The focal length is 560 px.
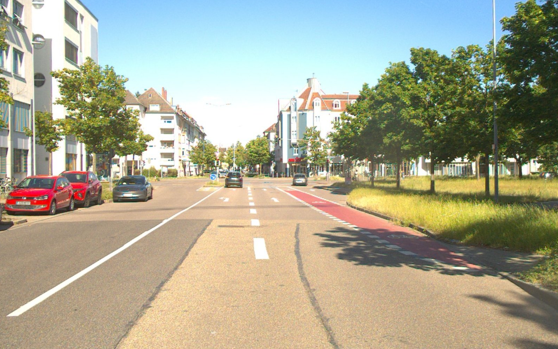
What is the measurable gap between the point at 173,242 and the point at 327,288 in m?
6.05

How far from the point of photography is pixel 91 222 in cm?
1847

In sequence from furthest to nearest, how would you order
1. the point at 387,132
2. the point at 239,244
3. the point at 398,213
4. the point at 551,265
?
the point at 387,132 > the point at 398,213 > the point at 239,244 > the point at 551,265

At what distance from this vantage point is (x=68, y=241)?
13.3m

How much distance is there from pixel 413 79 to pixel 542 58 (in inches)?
695

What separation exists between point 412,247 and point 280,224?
18.9 feet

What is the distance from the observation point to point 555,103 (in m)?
21.5

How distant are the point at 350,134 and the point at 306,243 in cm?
3958

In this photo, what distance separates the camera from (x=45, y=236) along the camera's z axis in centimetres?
1431

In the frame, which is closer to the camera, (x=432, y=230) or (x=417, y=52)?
(x=432, y=230)

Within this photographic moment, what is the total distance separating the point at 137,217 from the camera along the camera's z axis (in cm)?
2019

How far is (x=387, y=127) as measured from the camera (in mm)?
37684

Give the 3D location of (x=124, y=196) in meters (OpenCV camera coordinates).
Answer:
(-8.63, 1.18, 31.95)

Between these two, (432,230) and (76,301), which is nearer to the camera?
(76,301)

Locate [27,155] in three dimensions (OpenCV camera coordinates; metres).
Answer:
(-20.40, -1.49, 46.71)

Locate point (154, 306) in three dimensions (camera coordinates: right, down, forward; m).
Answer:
(-1.45, 1.45, 6.62)

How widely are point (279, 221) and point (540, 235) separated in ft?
30.0

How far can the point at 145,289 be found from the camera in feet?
24.8

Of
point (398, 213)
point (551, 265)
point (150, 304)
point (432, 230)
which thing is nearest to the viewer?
point (150, 304)

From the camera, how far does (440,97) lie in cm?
2924

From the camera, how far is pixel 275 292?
737 centimetres

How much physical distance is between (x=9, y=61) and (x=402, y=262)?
40.5 meters

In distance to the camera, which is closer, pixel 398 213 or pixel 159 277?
pixel 159 277
